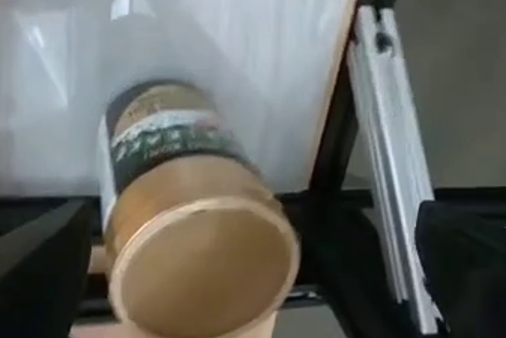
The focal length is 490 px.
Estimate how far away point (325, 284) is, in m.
0.239
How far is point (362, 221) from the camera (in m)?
0.260
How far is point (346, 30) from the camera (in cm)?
24.6
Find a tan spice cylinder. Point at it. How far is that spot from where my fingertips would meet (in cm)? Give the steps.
Where the fingertips would meet: at (260, 226), depth ≈ 11.0 cm
Tan spice cylinder: at (200, 235), depth ≈ 13.9 cm
Ahead = object depth − fingertip depth = 13.9 − 11.0 = 2.9 cm
Right of the fingertips ≈ -1.4 cm
Down from the fingertips ≈ 0.8 cm
Distance = √(ahead² + right² + down²) = √(2.9² + (-1.4)² + 0.8²) = 3.3 cm
